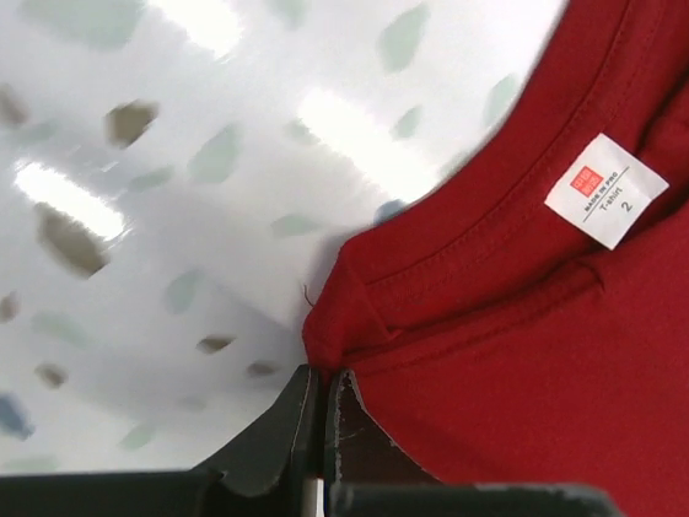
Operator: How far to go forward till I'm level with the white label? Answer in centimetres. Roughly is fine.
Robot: 4
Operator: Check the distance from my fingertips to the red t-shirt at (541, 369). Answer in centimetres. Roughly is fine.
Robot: 7
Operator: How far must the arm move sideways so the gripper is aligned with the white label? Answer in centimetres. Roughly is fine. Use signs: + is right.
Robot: 8
